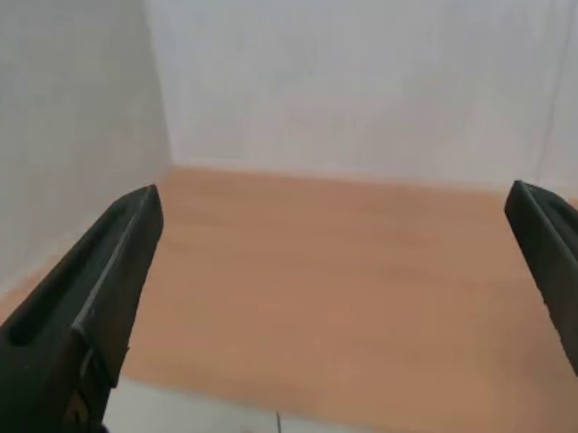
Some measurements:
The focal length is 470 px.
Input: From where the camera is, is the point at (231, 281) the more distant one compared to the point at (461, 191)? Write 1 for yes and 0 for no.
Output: 0
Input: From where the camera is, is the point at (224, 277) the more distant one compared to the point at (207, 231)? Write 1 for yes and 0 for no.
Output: 0
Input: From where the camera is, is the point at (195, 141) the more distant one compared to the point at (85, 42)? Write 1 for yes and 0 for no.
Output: 1
